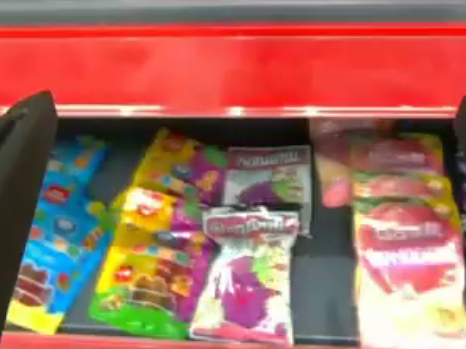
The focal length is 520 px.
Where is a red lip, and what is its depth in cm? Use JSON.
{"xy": [221, 71], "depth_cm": 21.8}
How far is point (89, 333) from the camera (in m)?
0.535
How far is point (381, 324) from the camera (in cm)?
52.9
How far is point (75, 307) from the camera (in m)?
0.546
